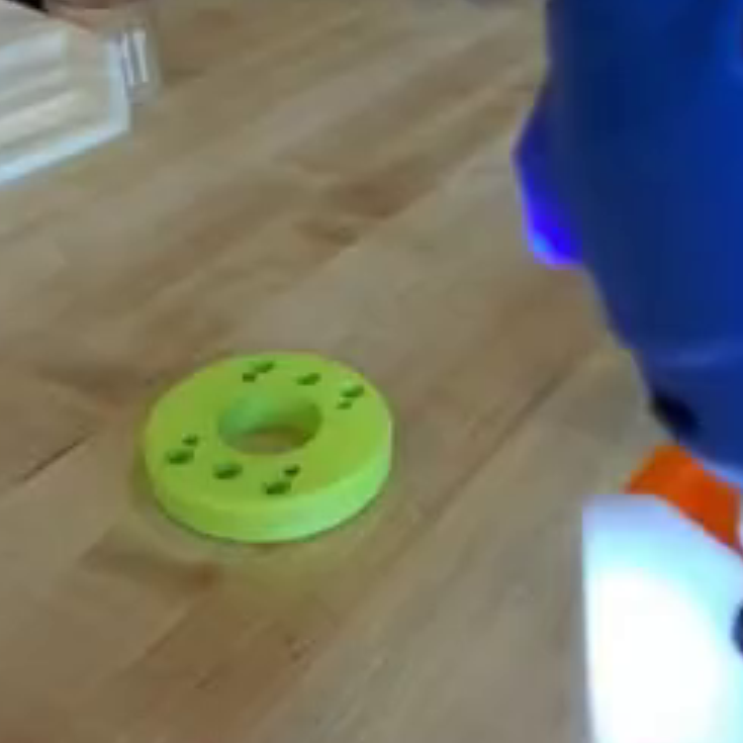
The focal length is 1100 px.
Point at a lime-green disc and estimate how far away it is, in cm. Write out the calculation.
Position in the image: (268, 435)
Opposite edges: (144, 447), (389, 447)
Size in pixels = 389 − 144 = 245 px
Physical size ≈ 8.8 cm
Depth = focal length × physical size ÷ size in pixels = 1100 × 8.8 ÷ 245 = 39.5 cm
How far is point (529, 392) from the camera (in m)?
0.47
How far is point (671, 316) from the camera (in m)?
0.10
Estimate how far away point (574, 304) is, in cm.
52.1
